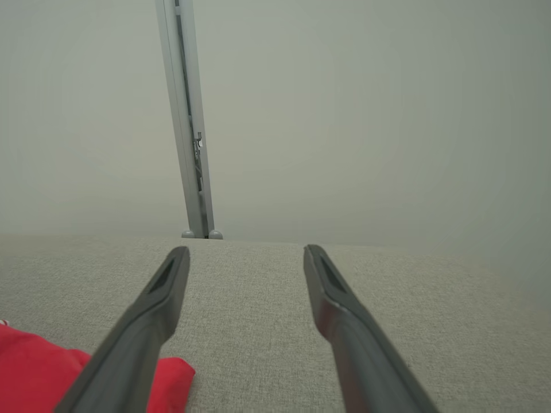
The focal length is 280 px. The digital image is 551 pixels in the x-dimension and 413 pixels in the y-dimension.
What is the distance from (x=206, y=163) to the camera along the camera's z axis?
679mm

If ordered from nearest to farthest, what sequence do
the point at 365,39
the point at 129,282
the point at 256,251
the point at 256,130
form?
the point at 129,282 < the point at 256,251 < the point at 365,39 < the point at 256,130

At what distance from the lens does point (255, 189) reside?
68.8 cm

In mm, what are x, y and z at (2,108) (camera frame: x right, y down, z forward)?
(-701, -258, 661)

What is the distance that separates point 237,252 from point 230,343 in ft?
0.59

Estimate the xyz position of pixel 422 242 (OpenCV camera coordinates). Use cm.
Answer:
(33.5, 8.4, 68.4)

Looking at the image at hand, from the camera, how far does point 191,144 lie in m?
0.67

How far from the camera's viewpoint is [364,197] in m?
0.66

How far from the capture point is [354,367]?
6.4 centimetres

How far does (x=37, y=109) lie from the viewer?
25.84 inches

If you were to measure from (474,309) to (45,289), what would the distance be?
0.48m

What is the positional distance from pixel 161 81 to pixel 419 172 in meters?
0.58

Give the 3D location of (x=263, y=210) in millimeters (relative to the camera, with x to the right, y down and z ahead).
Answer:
(-32, 10, 705)

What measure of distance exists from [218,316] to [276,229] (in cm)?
45.6

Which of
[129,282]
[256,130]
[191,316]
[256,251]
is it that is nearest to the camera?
[191,316]

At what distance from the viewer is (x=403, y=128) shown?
1.991 feet

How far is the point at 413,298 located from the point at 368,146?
0.38 meters

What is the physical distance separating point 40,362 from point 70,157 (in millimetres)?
681

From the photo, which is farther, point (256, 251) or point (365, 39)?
point (365, 39)

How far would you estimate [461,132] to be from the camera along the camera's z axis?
598 millimetres

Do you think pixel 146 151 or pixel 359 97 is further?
pixel 146 151

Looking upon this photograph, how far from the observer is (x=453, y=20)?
0.54 m

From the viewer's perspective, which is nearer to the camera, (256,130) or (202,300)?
(202,300)
